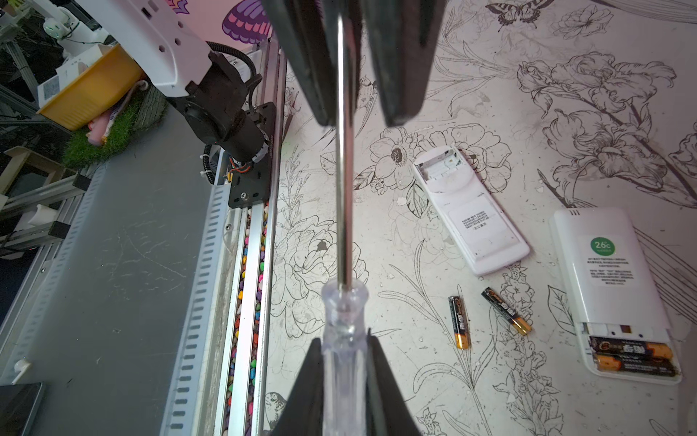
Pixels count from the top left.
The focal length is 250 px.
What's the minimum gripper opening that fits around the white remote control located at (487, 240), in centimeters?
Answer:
5.5 centimetres
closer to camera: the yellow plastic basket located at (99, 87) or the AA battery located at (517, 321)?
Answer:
the AA battery
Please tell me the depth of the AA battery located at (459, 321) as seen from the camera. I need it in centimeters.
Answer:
23.0 centimetres
